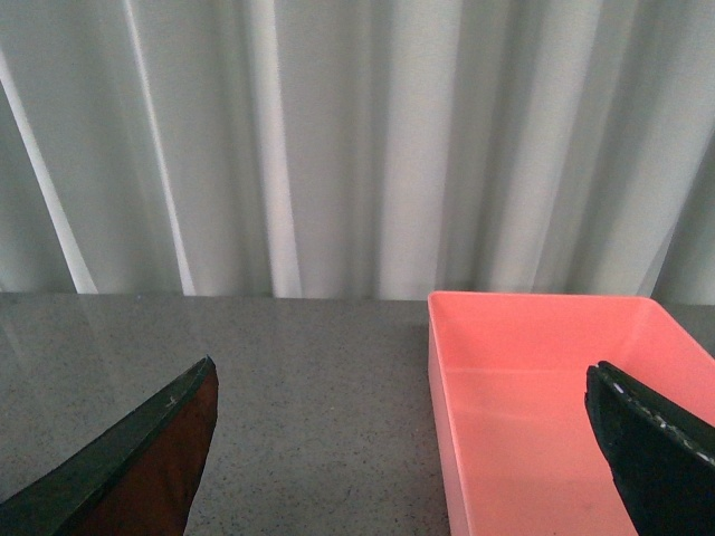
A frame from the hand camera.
Compared with the jaws, the orange bin at 525,468 is off to the right.
Counting only the direction the gripper points, the orange bin at 525,468 is ahead of the jaw tips by 18.1 cm.
